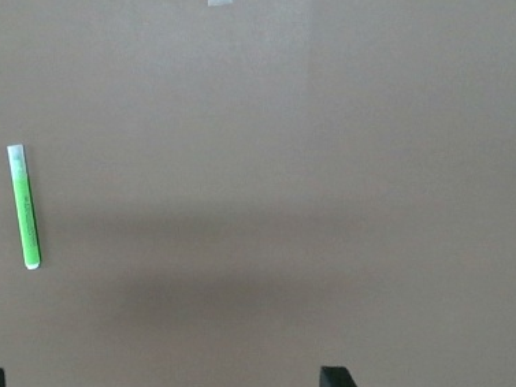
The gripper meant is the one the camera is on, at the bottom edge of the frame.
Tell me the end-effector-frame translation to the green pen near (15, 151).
Left 0.177 m, then up 0.057 m, then forward 0.386 m
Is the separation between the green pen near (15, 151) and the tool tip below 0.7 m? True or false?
True
